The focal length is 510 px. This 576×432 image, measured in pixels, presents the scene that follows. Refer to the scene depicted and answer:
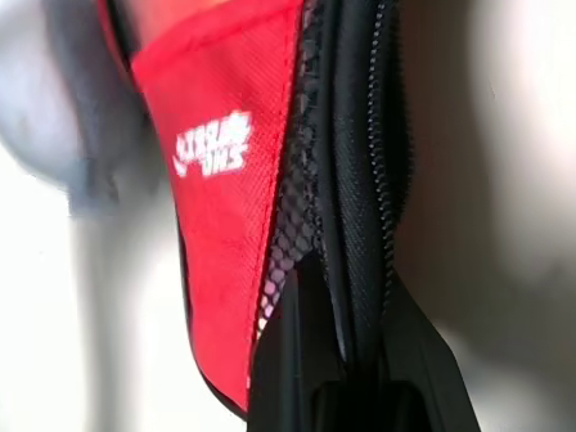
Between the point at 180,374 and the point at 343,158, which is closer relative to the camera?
the point at 343,158

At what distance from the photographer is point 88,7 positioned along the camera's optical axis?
0.767 feet

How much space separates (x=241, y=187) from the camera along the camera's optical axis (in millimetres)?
147

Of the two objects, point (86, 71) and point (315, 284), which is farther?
point (86, 71)

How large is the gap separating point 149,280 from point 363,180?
7.99 inches

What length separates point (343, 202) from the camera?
9.8 centimetres

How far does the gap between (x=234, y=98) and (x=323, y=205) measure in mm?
59

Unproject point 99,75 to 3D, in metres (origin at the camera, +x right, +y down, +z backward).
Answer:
(-0.083, -0.062, -0.229)

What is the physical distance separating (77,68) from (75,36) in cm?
1.5

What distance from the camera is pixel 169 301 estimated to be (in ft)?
0.860

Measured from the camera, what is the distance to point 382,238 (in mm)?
98

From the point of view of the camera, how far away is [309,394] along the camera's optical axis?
85 mm

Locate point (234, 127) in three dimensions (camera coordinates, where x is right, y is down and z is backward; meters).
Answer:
(-0.015, -0.025, -0.147)

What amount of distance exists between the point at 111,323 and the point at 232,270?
19.7cm

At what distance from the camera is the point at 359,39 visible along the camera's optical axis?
0.100 metres

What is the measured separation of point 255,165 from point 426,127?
0.047 meters

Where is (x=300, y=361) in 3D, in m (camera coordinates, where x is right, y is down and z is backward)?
(0.002, 0.027, -0.091)

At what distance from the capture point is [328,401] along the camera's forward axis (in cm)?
8.4

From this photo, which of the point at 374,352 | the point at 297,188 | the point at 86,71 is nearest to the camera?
the point at 374,352

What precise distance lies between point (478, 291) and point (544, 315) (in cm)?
1.7

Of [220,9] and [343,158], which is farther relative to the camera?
[220,9]

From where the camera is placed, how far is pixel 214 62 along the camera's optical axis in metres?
0.153

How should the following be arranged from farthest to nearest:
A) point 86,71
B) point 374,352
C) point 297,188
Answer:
point 86,71 > point 297,188 > point 374,352
